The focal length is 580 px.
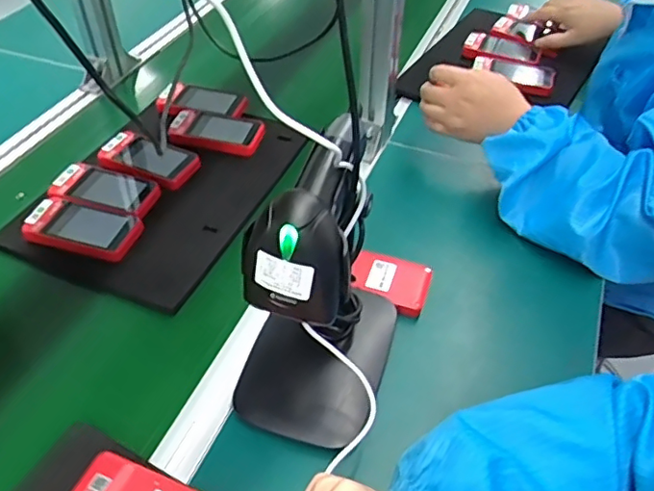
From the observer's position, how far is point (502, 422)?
44.0cm

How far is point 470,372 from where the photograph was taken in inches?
22.25

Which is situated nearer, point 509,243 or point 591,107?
point 509,243

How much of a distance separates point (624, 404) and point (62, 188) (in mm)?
640

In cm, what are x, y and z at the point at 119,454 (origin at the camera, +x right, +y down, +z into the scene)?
(-16.6, 16.8, 46.5)

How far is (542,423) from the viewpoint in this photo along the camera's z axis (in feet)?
1.436

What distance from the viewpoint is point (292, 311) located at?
1.258ft

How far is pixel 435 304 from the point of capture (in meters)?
0.613

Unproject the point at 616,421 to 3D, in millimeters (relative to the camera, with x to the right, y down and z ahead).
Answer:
(216, 131, 433)

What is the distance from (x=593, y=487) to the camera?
407 millimetres

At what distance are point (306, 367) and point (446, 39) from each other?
661 millimetres

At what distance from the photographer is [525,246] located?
669 mm

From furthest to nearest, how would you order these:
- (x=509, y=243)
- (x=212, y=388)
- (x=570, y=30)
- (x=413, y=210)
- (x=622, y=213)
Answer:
(x=570, y=30)
(x=413, y=210)
(x=509, y=243)
(x=622, y=213)
(x=212, y=388)

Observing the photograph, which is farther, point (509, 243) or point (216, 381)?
point (509, 243)

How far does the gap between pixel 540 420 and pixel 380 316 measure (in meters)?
0.186

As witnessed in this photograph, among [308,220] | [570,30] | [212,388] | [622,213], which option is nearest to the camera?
[308,220]

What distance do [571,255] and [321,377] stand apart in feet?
1.022

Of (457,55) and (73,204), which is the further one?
(457,55)

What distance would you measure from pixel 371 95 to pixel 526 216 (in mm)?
260

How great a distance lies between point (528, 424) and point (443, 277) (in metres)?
0.241

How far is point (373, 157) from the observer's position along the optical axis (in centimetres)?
78.5

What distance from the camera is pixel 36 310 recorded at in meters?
0.966

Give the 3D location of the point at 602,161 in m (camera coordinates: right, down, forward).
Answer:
(0.295, -0.090, 0.622)
